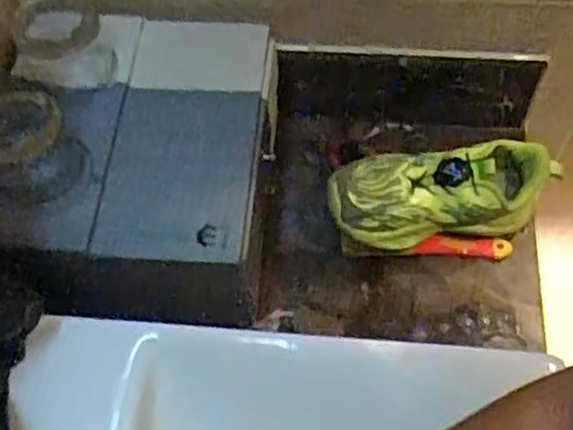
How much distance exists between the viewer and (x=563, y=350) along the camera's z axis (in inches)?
58.06

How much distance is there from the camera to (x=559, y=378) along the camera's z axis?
1.229 ft

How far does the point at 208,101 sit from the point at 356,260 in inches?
8.03

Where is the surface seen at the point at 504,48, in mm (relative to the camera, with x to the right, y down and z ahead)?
(209, -160, 691)

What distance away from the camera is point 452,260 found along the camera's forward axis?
27.48 inches

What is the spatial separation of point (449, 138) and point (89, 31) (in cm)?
38.6

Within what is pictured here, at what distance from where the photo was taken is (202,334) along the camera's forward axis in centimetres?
54.1

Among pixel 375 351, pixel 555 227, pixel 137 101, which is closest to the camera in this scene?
pixel 375 351

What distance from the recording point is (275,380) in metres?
0.539

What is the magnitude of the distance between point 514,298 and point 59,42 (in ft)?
1.567

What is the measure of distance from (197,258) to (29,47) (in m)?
0.241

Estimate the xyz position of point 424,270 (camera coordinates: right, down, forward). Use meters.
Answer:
(0.133, 0.053, 0.692)

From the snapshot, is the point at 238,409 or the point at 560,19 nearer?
the point at 238,409

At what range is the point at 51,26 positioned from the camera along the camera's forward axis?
62.4cm

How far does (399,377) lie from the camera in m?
0.534

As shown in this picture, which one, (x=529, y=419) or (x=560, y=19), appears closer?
(x=529, y=419)

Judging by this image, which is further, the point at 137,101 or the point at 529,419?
the point at 137,101

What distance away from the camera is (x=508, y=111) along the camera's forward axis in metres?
0.754

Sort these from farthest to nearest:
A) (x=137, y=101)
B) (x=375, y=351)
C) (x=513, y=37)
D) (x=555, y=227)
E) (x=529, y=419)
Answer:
(x=555, y=227) → (x=513, y=37) → (x=137, y=101) → (x=375, y=351) → (x=529, y=419)

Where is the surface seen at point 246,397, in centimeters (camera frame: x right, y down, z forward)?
(-3.0, 13.5, 53.9)

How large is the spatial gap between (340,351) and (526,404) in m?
0.177

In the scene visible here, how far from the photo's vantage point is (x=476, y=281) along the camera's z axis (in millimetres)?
690

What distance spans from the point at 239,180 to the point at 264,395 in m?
0.173
